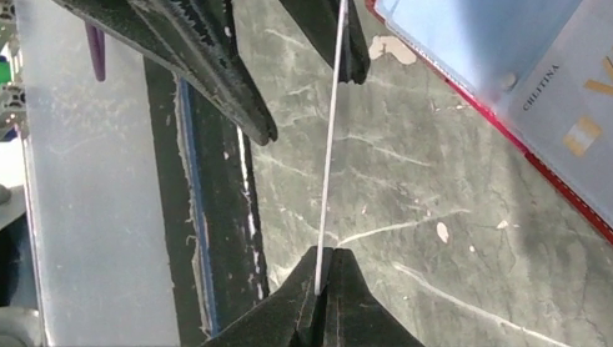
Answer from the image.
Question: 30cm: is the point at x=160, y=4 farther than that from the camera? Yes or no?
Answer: no

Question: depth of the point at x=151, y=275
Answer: Estimated at 0.449m.

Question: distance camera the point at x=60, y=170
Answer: About 0.639m.

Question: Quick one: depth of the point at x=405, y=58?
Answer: The camera is 0.234m from the point at x=405, y=58.

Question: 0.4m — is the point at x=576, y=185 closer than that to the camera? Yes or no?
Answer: yes

